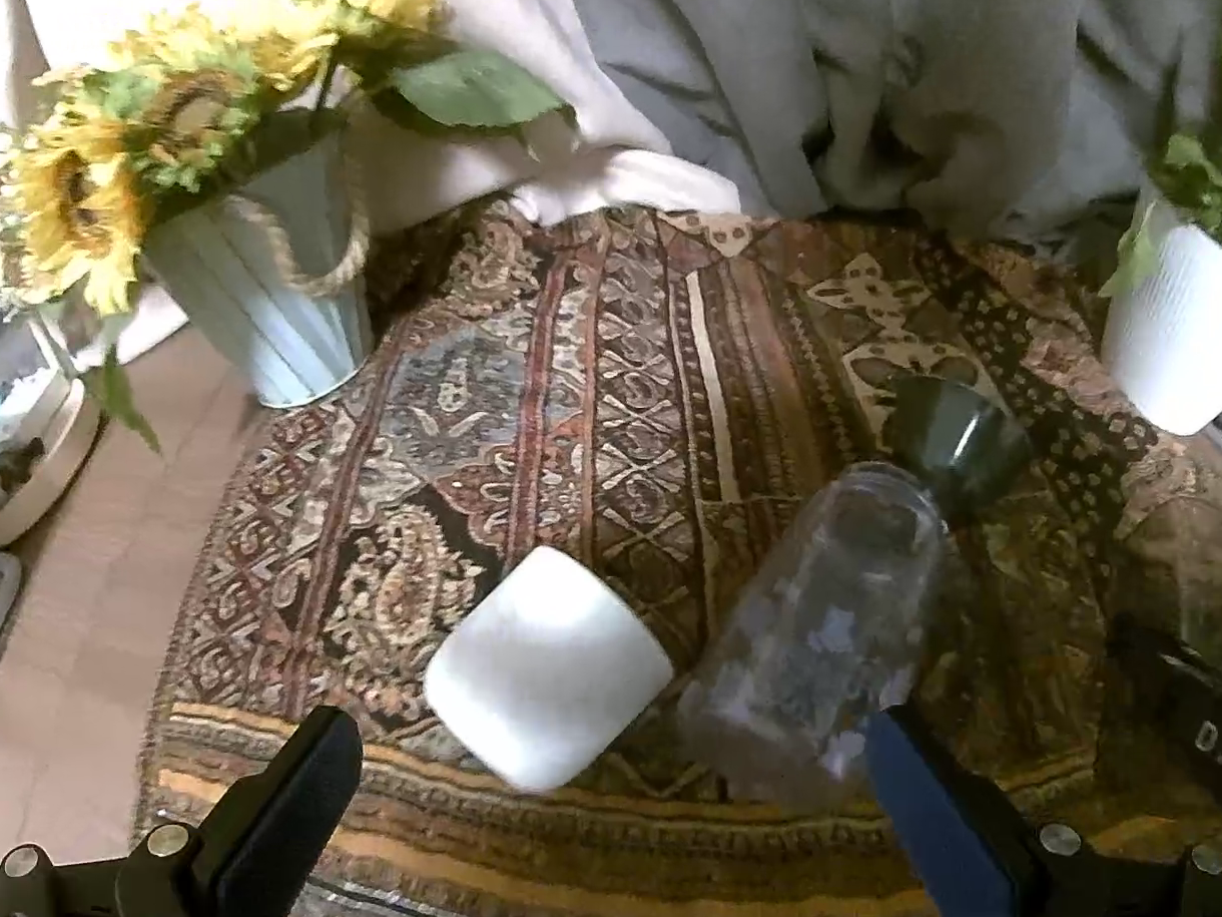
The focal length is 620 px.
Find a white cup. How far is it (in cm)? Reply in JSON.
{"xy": [546, 664], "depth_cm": 18.9}
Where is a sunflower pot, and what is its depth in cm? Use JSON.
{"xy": [269, 296], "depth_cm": 29.1}
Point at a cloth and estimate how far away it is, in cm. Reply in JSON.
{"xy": [571, 376], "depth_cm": 35.5}
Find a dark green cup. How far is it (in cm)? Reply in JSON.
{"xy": [953, 443], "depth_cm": 24.3}
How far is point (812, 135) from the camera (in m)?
0.327
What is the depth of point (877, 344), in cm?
35.8
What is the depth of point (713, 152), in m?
0.403
